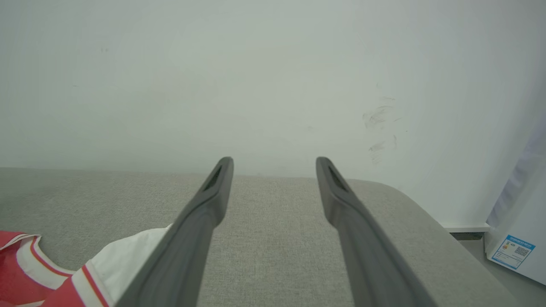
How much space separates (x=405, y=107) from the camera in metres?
0.585

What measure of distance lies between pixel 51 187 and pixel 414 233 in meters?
0.638

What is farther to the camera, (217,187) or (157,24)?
(157,24)

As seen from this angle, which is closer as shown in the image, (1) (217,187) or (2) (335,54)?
(1) (217,187)

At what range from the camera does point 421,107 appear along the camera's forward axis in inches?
23.11

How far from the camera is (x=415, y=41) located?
522 mm

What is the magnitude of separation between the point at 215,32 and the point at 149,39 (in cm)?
16.7

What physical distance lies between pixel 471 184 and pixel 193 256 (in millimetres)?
958

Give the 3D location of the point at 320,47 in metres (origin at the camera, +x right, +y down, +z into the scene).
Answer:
(0.125, -0.261, 0.525)

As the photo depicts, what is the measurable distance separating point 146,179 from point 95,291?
0.272m

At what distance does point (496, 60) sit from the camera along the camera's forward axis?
54.3cm

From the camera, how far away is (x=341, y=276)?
0.800 feet

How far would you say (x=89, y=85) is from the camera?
0.544 m

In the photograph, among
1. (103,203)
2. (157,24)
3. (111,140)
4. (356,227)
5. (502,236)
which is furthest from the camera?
(502,236)

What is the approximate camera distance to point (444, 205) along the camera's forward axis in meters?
0.721

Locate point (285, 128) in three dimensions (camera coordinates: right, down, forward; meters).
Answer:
(0.040, -0.063, 0.600)

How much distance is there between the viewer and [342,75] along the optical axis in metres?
0.549

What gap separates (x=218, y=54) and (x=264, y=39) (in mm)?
122

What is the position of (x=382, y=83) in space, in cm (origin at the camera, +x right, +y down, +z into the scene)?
(30.1, -18.2, 55.9)

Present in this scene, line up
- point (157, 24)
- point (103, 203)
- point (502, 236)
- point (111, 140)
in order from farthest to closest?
point (502, 236)
point (111, 140)
point (157, 24)
point (103, 203)

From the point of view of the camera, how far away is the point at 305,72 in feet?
1.788

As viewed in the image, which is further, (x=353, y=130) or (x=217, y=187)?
(x=353, y=130)

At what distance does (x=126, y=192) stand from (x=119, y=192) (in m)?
0.014
